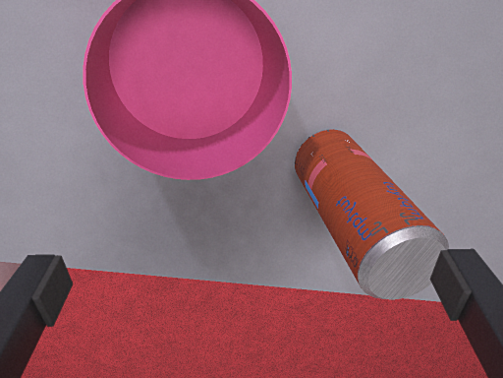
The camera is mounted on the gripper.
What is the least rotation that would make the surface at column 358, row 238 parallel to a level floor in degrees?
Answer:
approx. 90°
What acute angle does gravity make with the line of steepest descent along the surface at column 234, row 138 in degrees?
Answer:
approx. 10°
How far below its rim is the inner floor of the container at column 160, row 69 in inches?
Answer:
approx. 1.8 inches
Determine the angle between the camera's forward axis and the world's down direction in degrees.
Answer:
approx. 34°
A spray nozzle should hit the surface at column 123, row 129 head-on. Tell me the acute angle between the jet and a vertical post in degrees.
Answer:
approx. 82°
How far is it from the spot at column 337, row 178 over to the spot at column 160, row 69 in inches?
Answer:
approx. 5.4 inches
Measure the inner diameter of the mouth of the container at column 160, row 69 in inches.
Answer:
approx. 4.5 inches
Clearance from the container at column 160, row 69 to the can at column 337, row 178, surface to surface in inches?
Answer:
approx. 1.8 inches
